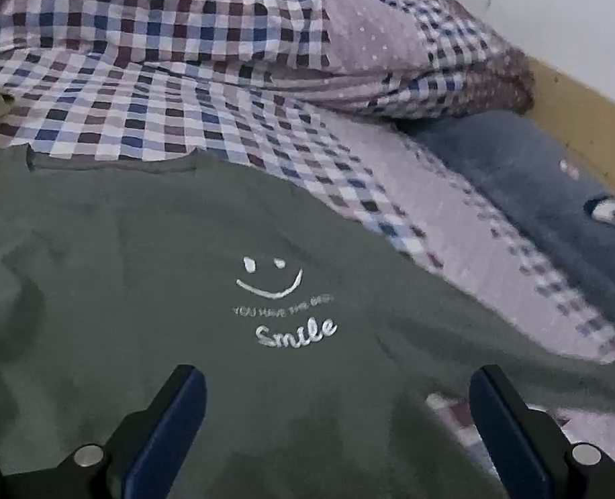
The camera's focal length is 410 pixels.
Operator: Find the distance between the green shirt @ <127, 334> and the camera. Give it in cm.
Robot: 22.2
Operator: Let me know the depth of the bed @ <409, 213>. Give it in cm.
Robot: 55.1
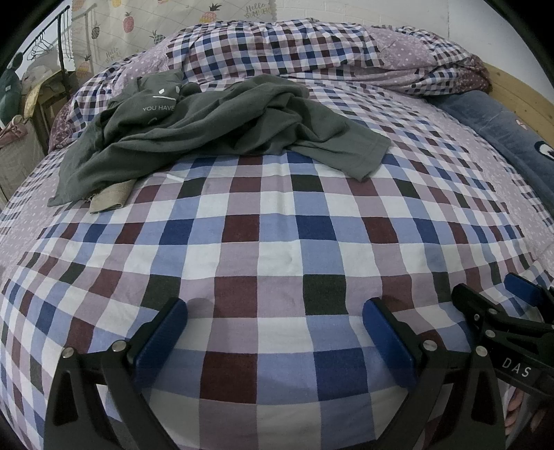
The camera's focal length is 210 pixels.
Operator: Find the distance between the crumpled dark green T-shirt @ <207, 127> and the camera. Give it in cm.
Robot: 16.8
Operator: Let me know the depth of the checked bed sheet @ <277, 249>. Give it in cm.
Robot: 12.9
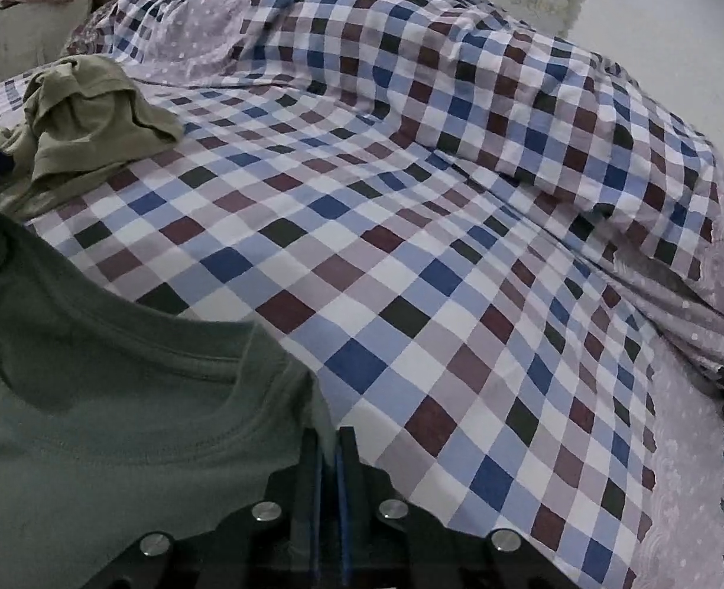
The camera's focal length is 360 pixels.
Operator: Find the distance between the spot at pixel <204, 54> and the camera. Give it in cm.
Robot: 43.5
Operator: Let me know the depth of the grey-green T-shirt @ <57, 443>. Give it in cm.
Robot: 9.7
